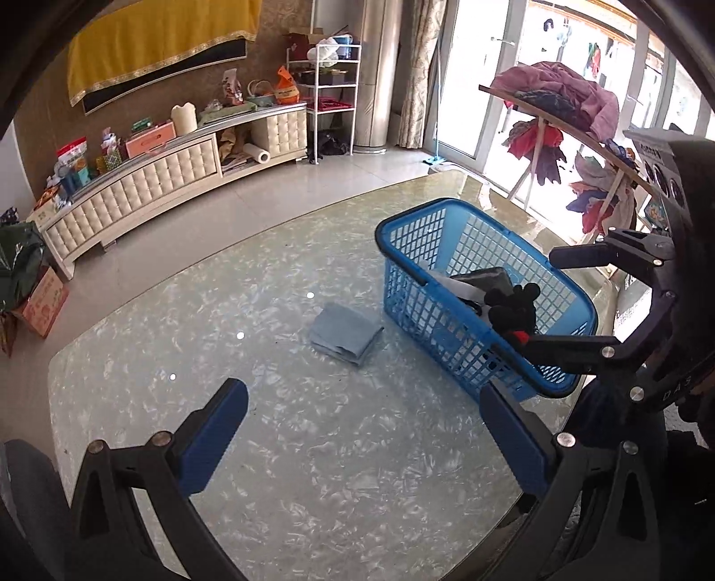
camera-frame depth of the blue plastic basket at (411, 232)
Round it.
The blue plastic basket at (411, 232) appears at a camera distance of 34 cm.
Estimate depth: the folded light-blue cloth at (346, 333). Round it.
Along the camera's viewing axis, the folded light-blue cloth at (346, 333) is 34 cm out.
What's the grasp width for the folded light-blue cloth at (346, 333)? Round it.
Side to side, the width of the folded light-blue cloth at (346, 333) is about 9 cm.
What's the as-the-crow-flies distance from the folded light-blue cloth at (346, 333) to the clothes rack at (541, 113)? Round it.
The actual distance between the folded light-blue cloth at (346, 333) and the clothes rack at (541, 113) is close to 74 cm.
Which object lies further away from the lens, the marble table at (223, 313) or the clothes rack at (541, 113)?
Between the marble table at (223, 313) and the clothes rack at (541, 113), the one lying at greater depth is the clothes rack.
